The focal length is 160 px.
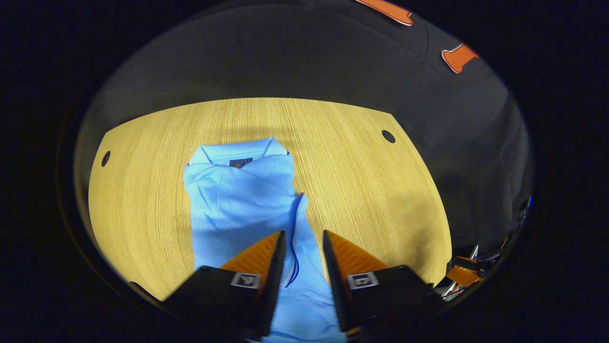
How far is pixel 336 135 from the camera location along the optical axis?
0.339m

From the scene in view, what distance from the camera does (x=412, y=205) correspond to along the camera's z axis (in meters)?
0.307

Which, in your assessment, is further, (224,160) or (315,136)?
(315,136)

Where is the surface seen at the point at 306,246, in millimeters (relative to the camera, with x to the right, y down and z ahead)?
(2, 123, 207)

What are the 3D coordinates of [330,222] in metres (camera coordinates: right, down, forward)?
(0.043, 0.090, 0.243)

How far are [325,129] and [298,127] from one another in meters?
0.066

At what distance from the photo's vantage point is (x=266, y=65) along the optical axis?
0.744 ft

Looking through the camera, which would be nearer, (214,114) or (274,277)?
(274,277)

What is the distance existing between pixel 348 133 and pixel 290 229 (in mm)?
282

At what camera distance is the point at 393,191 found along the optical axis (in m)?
0.308

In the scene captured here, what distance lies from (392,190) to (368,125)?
22.3 cm

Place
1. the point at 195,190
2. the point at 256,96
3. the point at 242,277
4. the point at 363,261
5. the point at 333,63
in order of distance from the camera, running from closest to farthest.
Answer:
1. the point at 242,277
2. the point at 363,261
3. the point at 195,190
4. the point at 333,63
5. the point at 256,96

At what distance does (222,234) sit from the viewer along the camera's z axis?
18.1 cm

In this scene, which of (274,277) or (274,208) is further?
(274,208)

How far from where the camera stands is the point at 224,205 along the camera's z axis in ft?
0.652

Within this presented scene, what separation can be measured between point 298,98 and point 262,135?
17.9 centimetres

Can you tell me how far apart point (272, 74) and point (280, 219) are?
0.328m

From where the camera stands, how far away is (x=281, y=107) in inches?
13.51

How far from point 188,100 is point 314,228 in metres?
0.423

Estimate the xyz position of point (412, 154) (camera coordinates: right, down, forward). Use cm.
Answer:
(34.5, -7.5, 39.8)

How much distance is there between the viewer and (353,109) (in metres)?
0.410

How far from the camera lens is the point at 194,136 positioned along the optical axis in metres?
0.252

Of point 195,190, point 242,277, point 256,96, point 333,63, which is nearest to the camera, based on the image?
point 242,277
